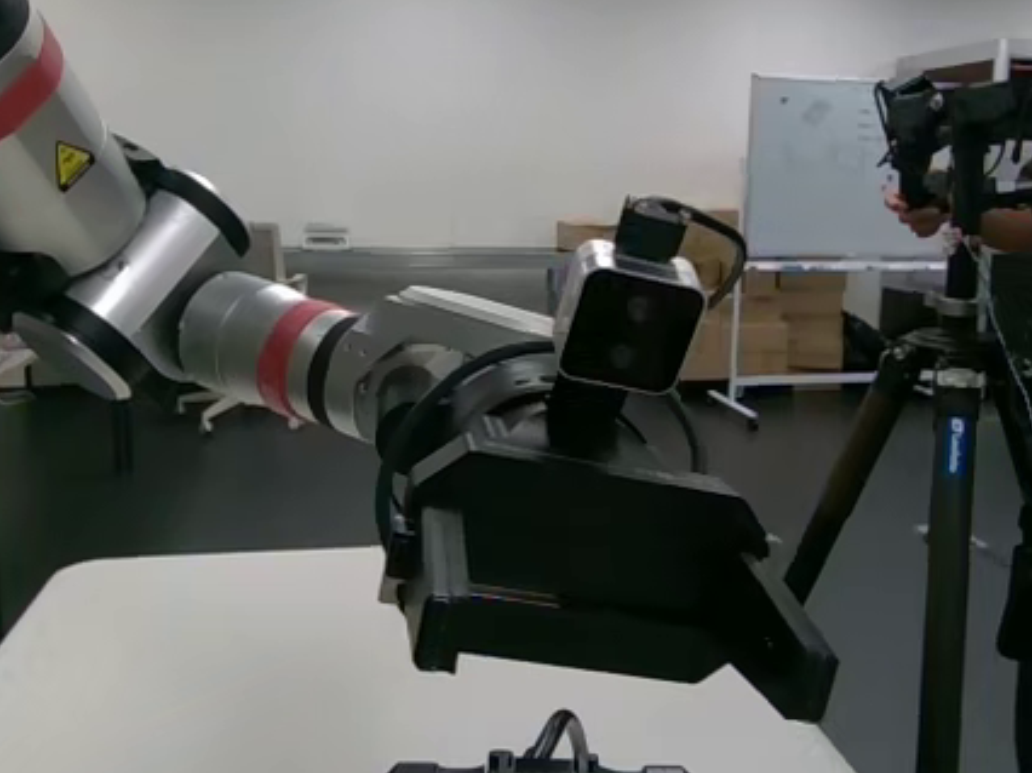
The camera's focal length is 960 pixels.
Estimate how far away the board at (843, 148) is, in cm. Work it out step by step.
Real size ≈ 86.6 cm
Endpoints: (842, 256), (845, 77)
Size in the image = √((845 − 842)² + (256 − 77)²) = 179 px
Distance from the camera = focal length × real size / size in the image = 960 × 86.6 / 179 = 464.4 cm
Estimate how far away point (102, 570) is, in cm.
108.4
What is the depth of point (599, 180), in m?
5.001
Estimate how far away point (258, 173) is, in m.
4.620
